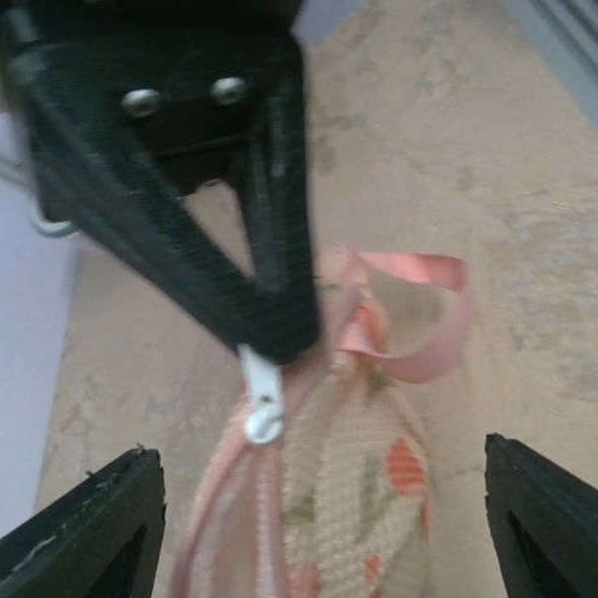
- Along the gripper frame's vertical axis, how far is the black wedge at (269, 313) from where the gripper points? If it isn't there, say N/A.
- 2.1 centimeters up
